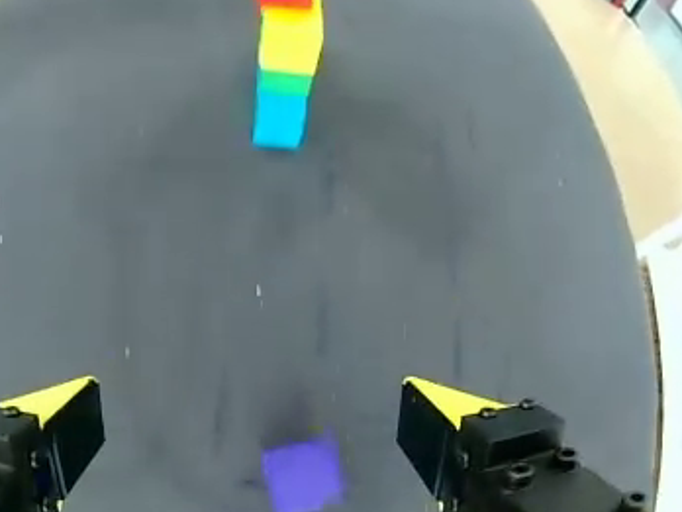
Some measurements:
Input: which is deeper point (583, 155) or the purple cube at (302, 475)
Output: point (583, 155)
